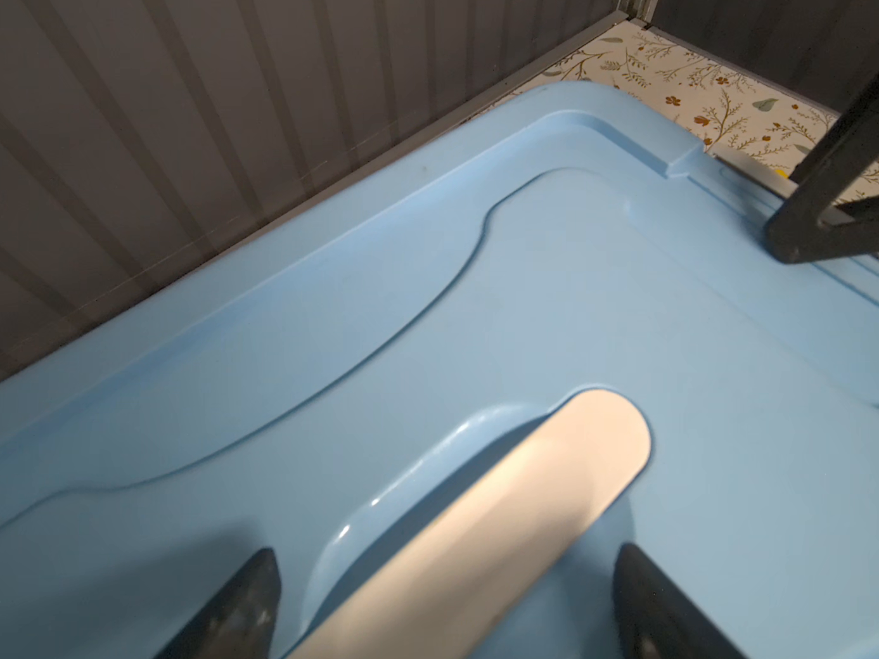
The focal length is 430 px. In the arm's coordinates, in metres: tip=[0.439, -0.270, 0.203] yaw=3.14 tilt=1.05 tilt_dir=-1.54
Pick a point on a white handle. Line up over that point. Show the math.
White handle: at (416, 618)
Going straight down, the gripper lands at: (442, 575)
Offset right in the image: about -0.005 m
Offset up in the image: about -0.008 m
Image right, in the arm's axes = (cos(yaw), sin(yaw)) = (cos(3.14), sin(3.14)) = (-1.000, 0.002)
Image up, in the arm's axes = (-sin(yaw), cos(yaw)) = (-0.002, -1.000)
Move = offset right * image right + offset up * image up = -0.005 * (-1.000, 0.002) + (-0.008) * (-0.002, -1.000) = (0.005, 0.008) m
New position = tip + move = (0.439, -0.270) + (0.005, 0.008) = (0.444, -0.262) m
Length of the move = sqrt(0.005^2 + 0.008^2) = 0.009 m
Already lined up (within 0.02 m)? 0.009 < 0.02, so yes
